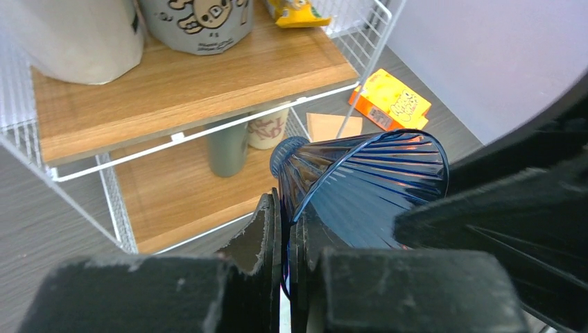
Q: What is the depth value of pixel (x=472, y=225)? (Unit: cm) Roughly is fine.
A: 13
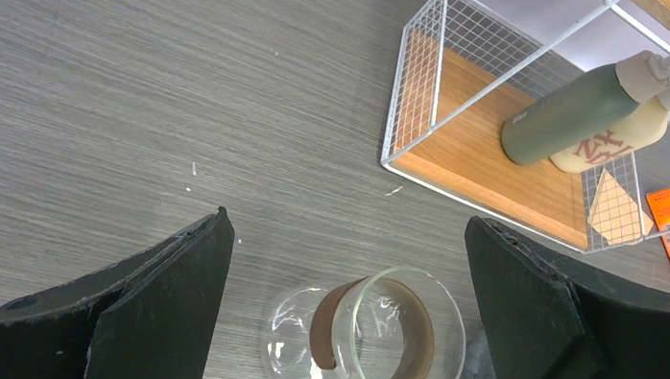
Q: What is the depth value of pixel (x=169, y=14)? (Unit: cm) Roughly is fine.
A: 37
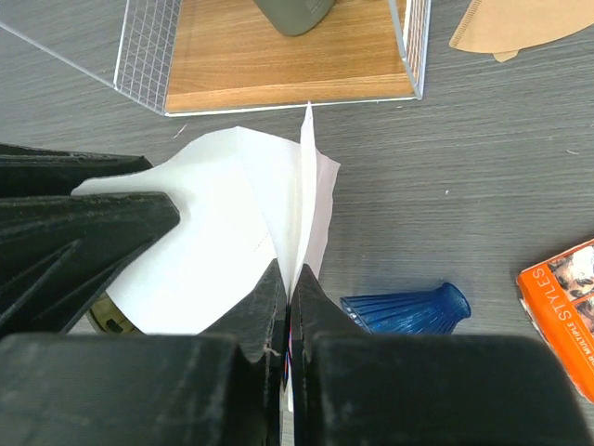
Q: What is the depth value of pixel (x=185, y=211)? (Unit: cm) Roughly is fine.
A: 16
